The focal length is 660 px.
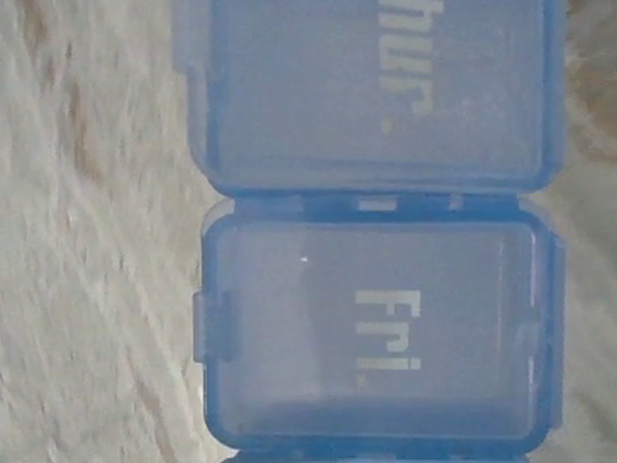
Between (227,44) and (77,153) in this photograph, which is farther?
(77,153)

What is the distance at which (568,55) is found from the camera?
0.471 feet

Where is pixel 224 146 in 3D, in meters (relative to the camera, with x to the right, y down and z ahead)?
(-0.009, -0.009, 0.075)

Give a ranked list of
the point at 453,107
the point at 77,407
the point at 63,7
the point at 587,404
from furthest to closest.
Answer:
the point at 63,7
the point at 77,407
the point at 587,404
the point at 453,107

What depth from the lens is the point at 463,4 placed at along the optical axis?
69 mm

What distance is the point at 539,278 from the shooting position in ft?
0.223

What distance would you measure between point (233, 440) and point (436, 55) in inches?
1.88

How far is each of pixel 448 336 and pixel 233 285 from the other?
0.080 feet

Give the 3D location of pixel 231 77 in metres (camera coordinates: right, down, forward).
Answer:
(-0.008, -0.017, 0.075)

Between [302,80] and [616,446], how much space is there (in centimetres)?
10.3

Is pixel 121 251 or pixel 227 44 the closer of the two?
pixel 227 44

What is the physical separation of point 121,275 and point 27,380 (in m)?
0.045

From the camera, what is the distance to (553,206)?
5.52 inches

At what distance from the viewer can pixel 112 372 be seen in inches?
7.36

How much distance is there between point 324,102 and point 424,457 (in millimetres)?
40

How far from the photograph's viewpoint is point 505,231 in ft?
0.224

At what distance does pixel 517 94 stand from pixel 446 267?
0.020 metres

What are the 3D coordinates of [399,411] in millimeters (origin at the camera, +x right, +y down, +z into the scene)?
(10, 19, 70)

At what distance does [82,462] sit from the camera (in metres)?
0.187

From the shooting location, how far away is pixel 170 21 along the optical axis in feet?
0.643

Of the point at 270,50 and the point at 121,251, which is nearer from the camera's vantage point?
the point at 270,50

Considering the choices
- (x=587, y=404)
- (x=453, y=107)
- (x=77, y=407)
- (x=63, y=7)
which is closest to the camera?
(x=453, y=107)

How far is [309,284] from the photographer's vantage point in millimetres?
73
